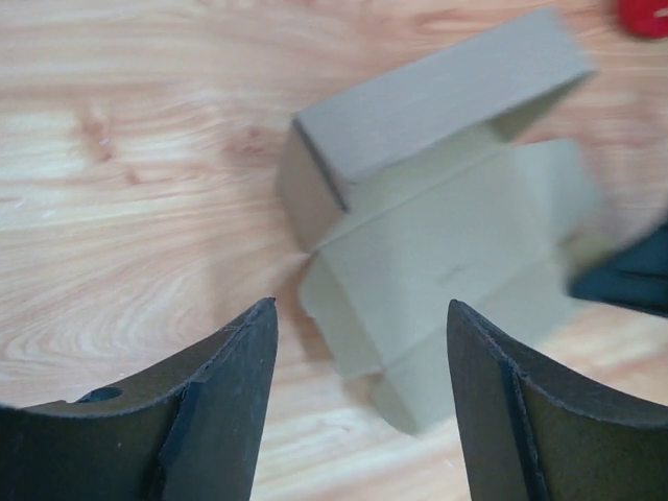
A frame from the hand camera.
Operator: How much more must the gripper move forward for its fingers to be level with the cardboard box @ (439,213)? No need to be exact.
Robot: 6 in from the fingertips.
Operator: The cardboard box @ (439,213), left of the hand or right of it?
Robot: Right, no doubt.
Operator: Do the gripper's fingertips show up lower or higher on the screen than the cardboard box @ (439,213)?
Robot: The gripper's fingertips are lower in the image.
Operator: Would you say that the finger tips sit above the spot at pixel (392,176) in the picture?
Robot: No.
